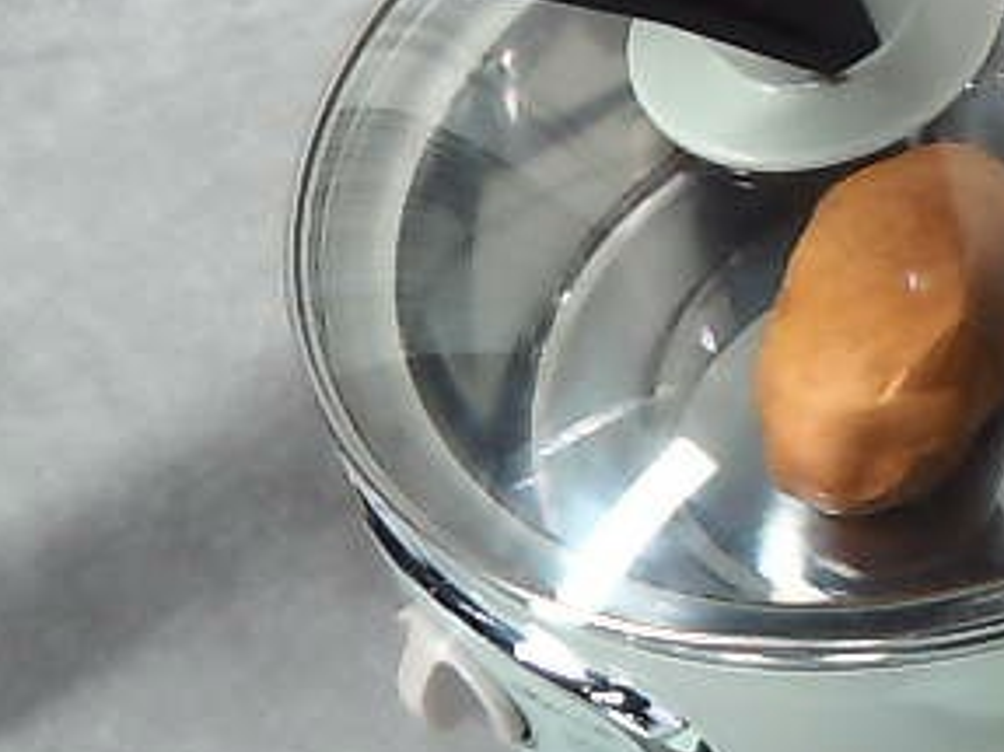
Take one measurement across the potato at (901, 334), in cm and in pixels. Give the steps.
Actual span ≈ 9.0 cm
Endpoints: (842, 512), (965, 144)
Span in pixels = √((965 − 842)² + (512 − 144)²) = 388 px
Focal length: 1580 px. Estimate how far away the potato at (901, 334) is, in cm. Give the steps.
Depth = focal length × actual span ÷ span in pixels = 1580 × 9.0 ÷ 388 = 36.6 cm
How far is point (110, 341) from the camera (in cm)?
54.3
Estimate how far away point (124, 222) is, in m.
0.57
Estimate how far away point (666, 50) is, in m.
0.30
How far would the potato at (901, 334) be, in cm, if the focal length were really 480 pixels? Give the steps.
Depth = focal length × actual span ÷ span in pixels = 480 × 9.0 ÷ 388 = 11.1 cm
